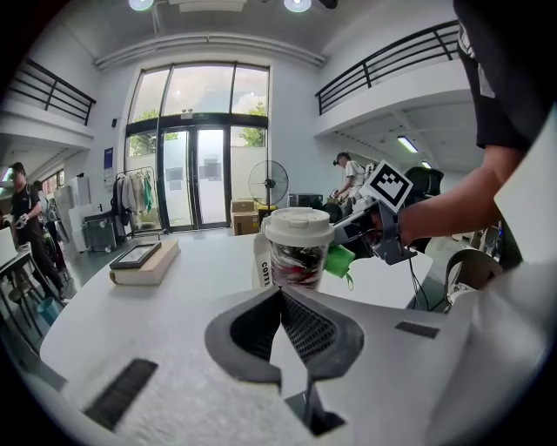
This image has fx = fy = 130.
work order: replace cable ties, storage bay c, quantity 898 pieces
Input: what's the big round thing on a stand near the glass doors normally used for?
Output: it's a fan, used for blowing air around to cool people down.
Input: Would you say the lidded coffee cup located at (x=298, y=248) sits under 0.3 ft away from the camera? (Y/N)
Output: N
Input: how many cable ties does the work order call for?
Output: the work order calls for 898 pieces.
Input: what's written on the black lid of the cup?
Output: the lid is white, not black
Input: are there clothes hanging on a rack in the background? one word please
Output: yes
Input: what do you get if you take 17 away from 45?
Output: 45 minus 17 is 28.
